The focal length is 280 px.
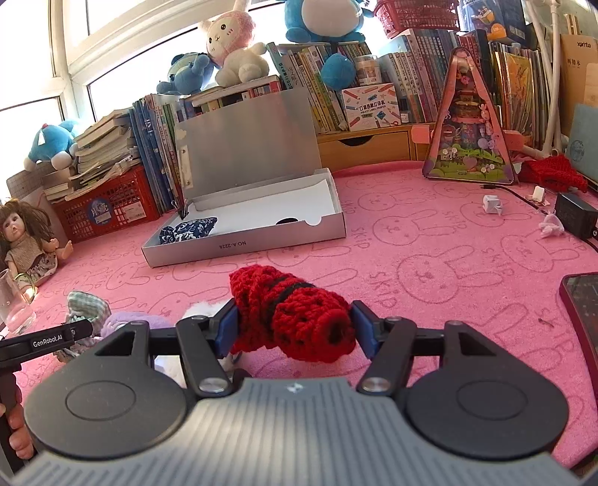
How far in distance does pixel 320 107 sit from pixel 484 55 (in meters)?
0.445

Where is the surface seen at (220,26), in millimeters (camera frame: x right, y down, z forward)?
(-188, -527, 528)

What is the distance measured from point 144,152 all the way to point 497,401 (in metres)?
0.701

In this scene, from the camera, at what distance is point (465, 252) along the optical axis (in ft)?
0.867

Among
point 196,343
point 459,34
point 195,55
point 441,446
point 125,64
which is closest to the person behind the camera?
point 441,446

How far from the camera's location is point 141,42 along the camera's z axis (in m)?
0.605

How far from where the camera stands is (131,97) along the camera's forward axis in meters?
0.716

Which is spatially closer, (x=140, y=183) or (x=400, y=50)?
(x=400, y=50)

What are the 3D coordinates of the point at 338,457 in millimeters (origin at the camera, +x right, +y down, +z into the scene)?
(7, 37, 36)

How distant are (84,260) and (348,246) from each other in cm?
57.6

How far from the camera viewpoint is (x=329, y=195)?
474 mm

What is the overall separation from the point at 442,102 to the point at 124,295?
0.576m

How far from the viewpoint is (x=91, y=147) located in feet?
1.773

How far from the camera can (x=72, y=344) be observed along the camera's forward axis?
6.51 inches

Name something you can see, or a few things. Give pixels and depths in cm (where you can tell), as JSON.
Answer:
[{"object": "triangular toy house", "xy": [471, 126], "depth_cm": 39.0}, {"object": "silver box", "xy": [242, 247], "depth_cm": 35.8}, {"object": "charger", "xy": [575, 220]}, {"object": "phone", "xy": [583, 310]}]

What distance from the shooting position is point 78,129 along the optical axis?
59.3cm

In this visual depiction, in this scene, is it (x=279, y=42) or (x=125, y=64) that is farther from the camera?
(x=125, y=64)

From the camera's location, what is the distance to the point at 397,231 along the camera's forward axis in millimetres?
336
